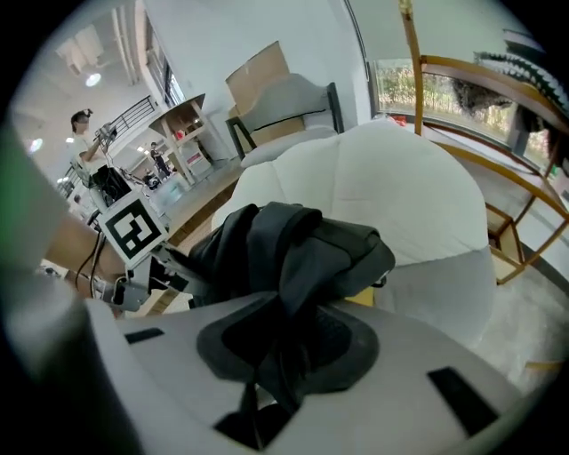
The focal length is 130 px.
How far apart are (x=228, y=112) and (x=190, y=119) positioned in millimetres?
1147

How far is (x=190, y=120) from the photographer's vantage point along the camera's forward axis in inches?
59.58

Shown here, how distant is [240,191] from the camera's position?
1.822 feet

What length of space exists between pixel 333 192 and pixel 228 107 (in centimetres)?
152.1

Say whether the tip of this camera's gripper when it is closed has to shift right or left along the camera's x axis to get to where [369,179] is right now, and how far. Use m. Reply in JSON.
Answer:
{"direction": "right", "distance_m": 0.245}

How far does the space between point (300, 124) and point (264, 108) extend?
268 millimetres

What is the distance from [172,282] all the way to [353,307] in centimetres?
23.5

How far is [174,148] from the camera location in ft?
3.201

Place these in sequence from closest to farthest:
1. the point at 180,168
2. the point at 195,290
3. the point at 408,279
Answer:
1. the point at 195,290
2. the point at 408,279
3. the point at 180,168

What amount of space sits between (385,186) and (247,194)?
50.1 cm

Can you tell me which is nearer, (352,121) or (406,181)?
(406,181)

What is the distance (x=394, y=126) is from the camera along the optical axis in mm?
257

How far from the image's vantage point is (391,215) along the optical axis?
335mm

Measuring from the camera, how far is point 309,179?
44.5 cm

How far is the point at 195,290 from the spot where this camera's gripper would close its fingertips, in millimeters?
163

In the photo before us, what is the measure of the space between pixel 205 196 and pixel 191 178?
1.303 ft

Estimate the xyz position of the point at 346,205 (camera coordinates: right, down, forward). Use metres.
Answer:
(0.189, -0.067, 0.411)

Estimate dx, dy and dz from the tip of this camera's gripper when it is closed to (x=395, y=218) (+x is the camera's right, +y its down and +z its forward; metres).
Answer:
(0.320, -0.077, 0.223)

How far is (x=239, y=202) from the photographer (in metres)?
0.557

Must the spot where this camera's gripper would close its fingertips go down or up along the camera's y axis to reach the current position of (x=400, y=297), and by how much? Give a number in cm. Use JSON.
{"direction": "down", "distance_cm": 16.1}

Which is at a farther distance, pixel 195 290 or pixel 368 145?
pixel 368 145

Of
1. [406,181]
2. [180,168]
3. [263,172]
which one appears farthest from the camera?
[180,168]

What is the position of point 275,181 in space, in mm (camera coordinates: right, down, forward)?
(-50, -175, 507)

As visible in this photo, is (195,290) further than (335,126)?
No

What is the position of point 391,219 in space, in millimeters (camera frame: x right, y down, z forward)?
(306, -21, 337)

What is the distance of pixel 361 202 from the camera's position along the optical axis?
0.379m

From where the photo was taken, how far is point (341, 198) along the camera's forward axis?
0.412 m
